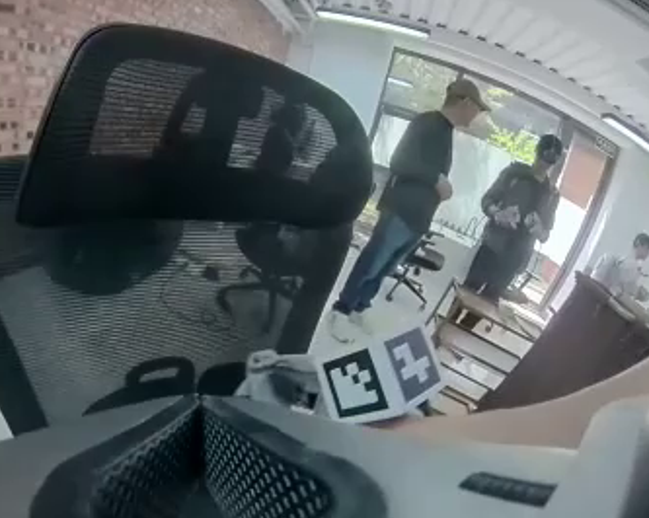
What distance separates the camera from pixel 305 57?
11.268 feet

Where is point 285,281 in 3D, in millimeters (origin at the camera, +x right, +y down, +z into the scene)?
(-49, 30, 386)

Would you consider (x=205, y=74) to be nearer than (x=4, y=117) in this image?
Yes

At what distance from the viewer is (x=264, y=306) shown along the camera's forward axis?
377 mm

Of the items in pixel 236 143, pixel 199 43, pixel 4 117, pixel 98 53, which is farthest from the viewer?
pixel 4 117

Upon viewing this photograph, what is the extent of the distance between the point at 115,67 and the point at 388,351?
0.962ft

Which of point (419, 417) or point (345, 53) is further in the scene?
point (345, 53)

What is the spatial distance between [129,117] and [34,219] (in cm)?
9.9

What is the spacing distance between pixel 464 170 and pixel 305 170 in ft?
13.85

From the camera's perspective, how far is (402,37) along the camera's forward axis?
337.8 cm

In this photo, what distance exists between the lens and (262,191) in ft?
0.92

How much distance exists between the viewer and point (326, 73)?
11.513 ft

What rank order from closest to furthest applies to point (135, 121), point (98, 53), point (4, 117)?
point (98, 53) < point (135, 121) < point (4, 117)

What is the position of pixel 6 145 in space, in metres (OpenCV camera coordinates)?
(-1.497, -0.579, 0.803)

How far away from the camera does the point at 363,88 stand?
3599 mm

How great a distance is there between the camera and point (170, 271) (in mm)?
256

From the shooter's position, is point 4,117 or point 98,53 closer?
point 98,53

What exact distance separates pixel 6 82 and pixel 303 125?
5.261 ft

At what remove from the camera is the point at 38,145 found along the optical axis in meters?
0.10

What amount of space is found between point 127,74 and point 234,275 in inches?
9.05

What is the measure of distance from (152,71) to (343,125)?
0.649 ft

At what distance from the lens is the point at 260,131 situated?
249 mm

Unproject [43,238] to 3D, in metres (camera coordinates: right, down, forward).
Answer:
(-0.218, -0.014, 0.161)
